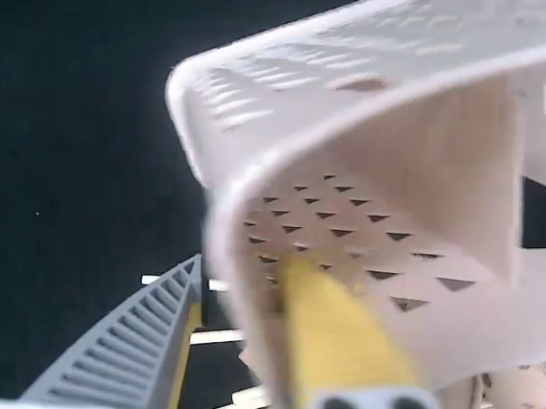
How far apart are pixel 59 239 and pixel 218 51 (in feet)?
0.423

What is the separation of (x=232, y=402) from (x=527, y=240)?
7.47 inches

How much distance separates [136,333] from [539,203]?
25.0 cm

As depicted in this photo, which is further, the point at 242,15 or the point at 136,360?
the point at 242,15

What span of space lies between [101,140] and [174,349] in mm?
158

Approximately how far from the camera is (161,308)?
104 millimetres

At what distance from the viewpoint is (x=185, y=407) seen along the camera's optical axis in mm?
228

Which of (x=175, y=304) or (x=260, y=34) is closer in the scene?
(x=175, y=304)

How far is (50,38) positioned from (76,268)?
121 mm

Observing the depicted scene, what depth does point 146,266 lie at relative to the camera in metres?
0.226

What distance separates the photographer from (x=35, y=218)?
0.715 ft

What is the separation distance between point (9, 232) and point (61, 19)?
114 millimetres

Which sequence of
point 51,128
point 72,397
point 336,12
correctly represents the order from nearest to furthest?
point 72,397 < point 51,128 < point 336,12

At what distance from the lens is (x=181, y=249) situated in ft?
0.751

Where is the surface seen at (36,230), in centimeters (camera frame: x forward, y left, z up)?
(21.8, 12.0, -1.3)

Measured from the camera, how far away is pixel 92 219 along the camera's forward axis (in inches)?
8.75

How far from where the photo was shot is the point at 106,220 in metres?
0.223

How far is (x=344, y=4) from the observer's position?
0.249 m

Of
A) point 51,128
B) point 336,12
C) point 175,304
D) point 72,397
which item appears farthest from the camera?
point 336,12

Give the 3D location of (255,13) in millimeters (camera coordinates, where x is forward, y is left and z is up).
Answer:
(240, 10, 105)

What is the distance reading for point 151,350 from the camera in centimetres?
9.1

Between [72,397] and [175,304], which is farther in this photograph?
[175,304]

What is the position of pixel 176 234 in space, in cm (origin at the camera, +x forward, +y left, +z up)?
(22.9, 5.1, -1.6)
